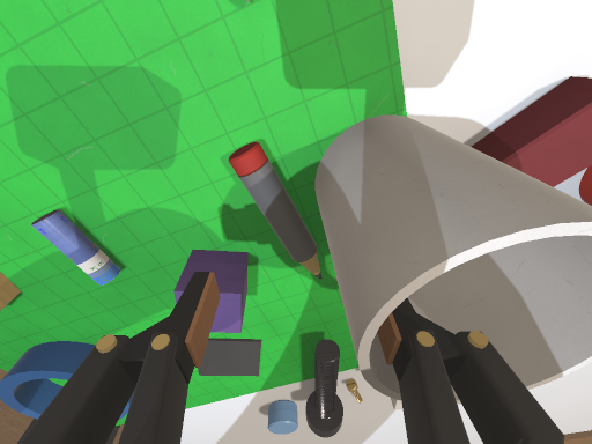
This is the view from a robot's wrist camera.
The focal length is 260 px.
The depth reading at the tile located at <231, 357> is 24 cm.
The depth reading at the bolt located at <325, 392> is 23 cm.
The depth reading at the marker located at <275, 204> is 13 cm.
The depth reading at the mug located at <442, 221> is 6 cm.
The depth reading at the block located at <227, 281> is 15 cm.
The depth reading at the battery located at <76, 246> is 15 cm.
